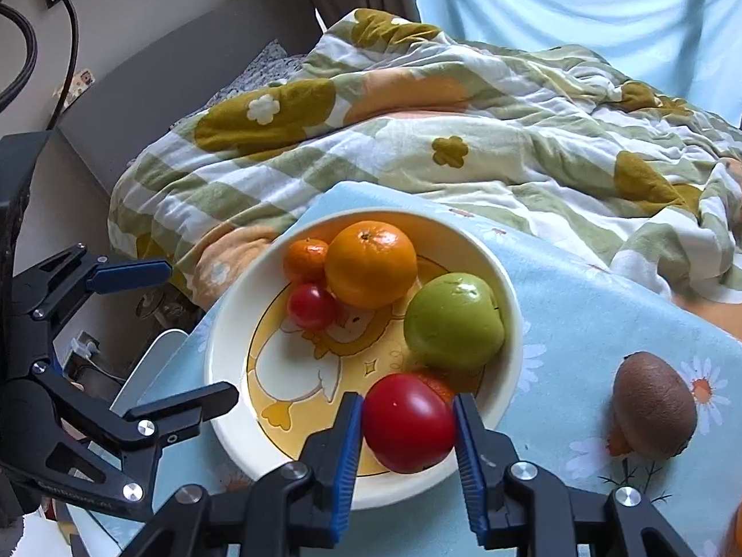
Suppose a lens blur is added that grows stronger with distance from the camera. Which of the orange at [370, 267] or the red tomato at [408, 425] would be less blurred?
The red tomato

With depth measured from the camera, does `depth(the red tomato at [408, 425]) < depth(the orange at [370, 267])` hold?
Yes

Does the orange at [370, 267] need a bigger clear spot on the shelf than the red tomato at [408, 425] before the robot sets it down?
Yes

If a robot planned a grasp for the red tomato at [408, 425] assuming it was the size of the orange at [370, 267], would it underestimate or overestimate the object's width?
Overestimate

